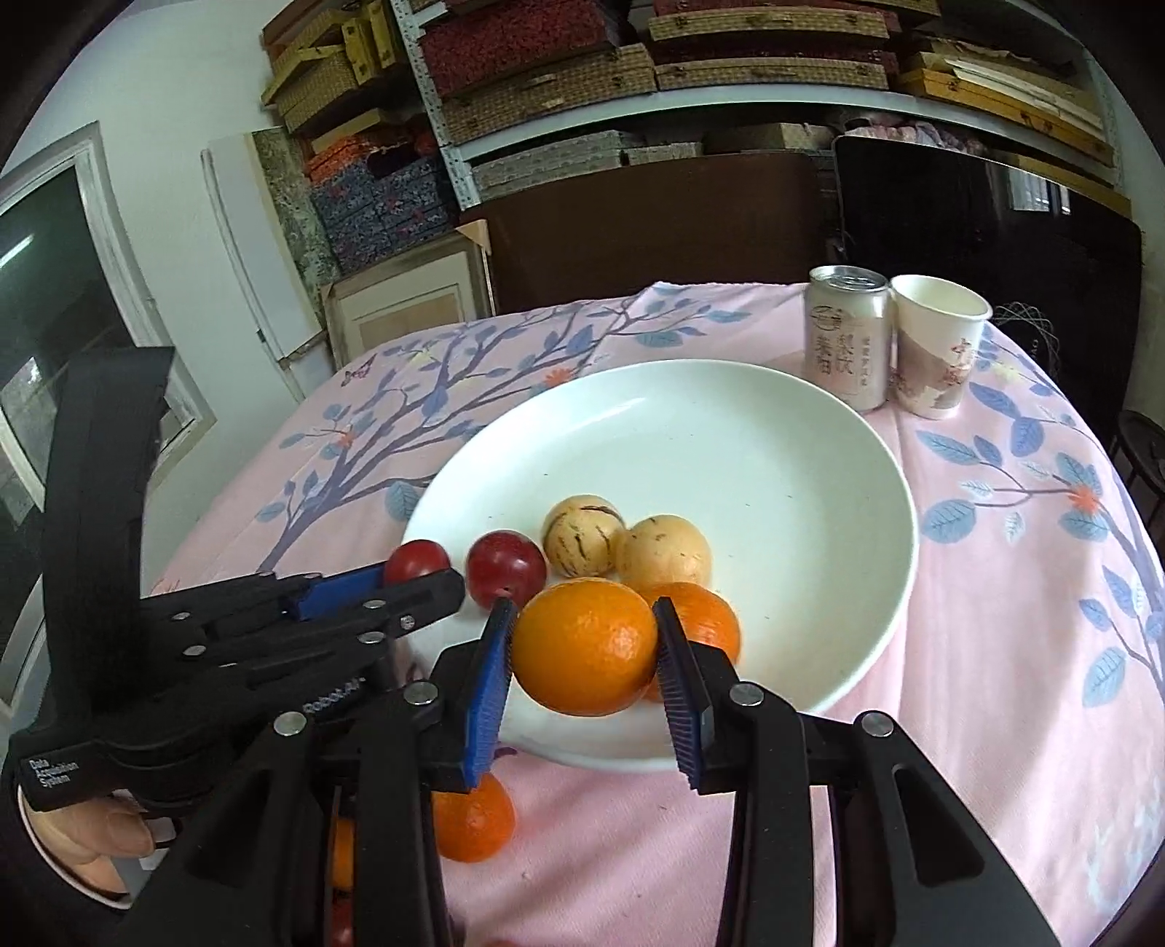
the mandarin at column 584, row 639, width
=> 1.3 inches.
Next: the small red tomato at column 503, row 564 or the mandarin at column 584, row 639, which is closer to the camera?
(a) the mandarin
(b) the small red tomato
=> a
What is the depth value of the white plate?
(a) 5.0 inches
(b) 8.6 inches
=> b
